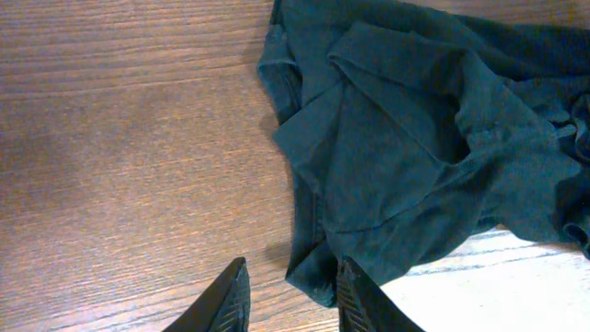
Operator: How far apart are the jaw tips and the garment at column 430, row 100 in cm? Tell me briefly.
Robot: The garment at column 430, row 100 is 16.6 cm away.
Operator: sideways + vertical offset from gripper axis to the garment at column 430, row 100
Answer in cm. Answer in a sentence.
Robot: Move the gripper 9.4 cm to the right and 2.3 cm up.
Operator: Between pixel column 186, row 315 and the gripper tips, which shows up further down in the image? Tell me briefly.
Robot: In the image, pixel column 186, row 315 appears further down.
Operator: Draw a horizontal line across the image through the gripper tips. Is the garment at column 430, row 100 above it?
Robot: Yes.
